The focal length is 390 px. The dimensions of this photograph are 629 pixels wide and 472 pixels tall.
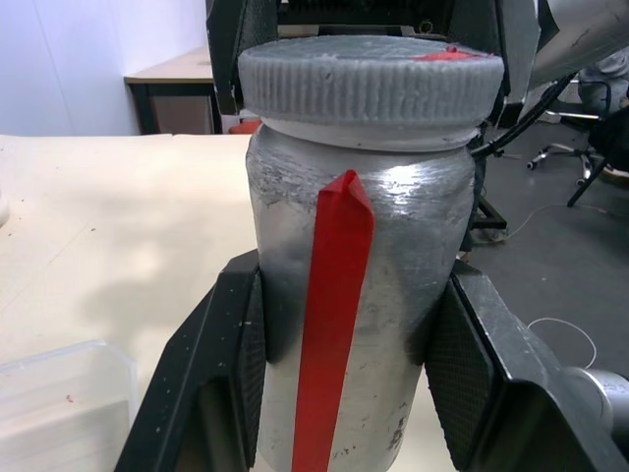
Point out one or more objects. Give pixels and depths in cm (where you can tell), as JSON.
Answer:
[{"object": "jar", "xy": [354, 295], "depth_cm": 6.7}, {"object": "clear plastic box", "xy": [60, 403]}]

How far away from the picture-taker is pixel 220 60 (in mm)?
74

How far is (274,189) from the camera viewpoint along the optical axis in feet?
0.221

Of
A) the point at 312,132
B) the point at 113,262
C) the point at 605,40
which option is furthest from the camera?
the point at 113,262

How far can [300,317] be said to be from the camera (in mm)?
76

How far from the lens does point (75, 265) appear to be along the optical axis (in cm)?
36.0

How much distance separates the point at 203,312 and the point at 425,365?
0.171ft

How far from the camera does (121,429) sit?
8.91 inches

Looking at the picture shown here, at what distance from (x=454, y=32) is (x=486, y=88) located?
0.142 ft

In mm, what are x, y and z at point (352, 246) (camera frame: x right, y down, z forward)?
(6, 2, 63)

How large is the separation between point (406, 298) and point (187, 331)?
0.039m

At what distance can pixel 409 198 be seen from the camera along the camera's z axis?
0.062 m

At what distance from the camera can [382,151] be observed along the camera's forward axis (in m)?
0.061

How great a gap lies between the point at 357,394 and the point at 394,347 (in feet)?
0.046

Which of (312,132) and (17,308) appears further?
(17,308)

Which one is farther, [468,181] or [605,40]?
[605,40]

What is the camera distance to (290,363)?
84 mm

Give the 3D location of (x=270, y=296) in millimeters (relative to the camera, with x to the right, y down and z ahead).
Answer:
(-9, 12, 79)
